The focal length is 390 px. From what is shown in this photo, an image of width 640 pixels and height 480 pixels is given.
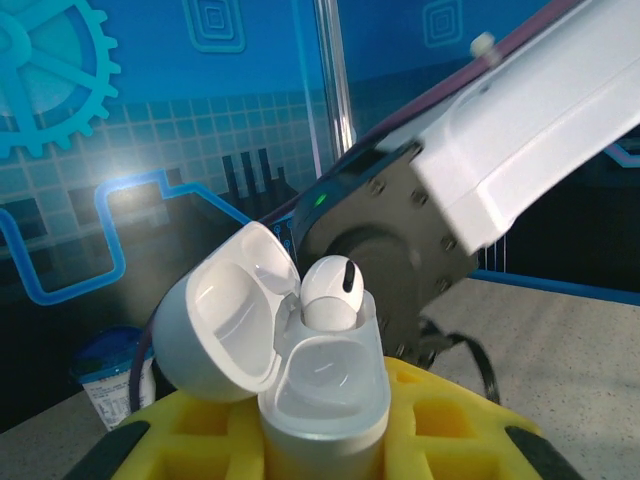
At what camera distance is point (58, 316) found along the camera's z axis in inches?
21.91

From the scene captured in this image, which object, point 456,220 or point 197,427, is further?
point 456,220

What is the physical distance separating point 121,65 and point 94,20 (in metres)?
0.065

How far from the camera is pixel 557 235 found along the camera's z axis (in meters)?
0.688

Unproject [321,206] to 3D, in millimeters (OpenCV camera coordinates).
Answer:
(1, -13, 157)

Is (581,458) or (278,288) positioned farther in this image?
(581,458)

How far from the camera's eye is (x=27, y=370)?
533mm

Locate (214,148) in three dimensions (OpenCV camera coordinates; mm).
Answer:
(-194, -168, 717)

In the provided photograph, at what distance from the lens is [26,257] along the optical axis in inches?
20.62

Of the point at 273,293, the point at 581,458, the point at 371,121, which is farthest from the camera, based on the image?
the point at 371,121

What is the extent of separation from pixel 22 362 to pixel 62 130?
326 mm

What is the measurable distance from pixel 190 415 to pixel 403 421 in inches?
1.38

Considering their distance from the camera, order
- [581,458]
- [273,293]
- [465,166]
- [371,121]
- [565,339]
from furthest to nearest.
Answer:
[371,121]
[565,339]
[581,458]
[465,166]
[273,293]

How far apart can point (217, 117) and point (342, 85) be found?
32.1cm

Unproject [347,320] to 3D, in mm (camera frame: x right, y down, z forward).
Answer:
(6, 17, 82)

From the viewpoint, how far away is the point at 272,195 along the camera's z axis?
82.4cm

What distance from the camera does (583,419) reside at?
39.9 cm

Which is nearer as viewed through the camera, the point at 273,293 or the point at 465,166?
the point at 273,293

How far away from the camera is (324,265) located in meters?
0.093

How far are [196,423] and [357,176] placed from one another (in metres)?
0.116

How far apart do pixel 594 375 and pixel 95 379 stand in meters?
0.581

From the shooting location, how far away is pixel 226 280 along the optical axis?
0.068m

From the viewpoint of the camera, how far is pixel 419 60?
2.511 ft
